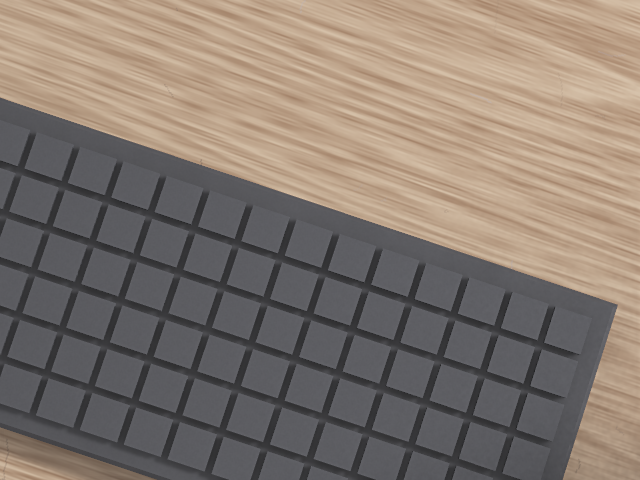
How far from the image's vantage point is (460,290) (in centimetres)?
82.8

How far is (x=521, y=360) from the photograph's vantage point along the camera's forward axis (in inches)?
32.40

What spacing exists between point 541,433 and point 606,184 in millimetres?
112

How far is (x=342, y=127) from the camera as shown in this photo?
84.6 centimetres

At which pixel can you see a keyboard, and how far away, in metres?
(266, 328), 0.820 metres

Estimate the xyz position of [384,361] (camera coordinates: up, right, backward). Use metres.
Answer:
(-0.050, 0.027, -0.820)

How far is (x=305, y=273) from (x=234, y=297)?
0.102 feet

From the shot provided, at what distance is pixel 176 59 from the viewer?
2.774 ft

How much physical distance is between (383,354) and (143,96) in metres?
0.151

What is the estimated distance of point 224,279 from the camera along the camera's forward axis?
82.4 centimetres

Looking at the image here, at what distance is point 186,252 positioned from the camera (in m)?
0.824

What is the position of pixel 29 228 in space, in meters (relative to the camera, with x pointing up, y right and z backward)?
(0.005, -0.120, -0.819)

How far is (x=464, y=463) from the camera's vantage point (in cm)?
82.1

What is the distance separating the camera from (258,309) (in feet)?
2.691

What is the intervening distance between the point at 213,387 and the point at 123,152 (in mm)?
105
